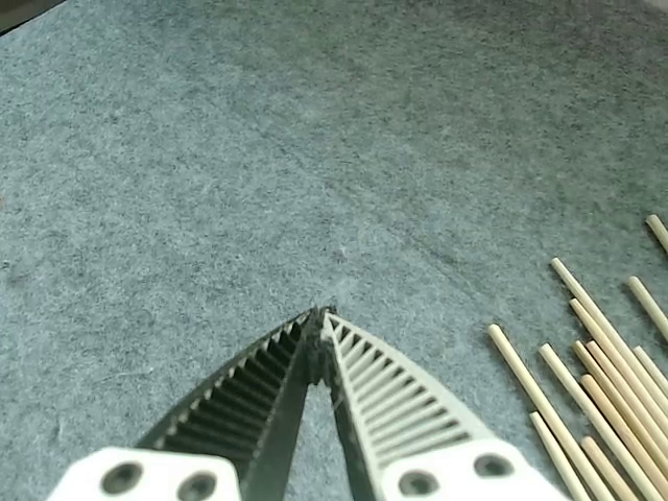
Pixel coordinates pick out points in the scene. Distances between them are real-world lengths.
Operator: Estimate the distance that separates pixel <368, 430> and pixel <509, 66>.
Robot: ~311 millimetres
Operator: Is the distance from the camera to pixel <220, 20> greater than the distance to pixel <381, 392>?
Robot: yes
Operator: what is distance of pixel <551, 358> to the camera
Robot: ~220 millimetres
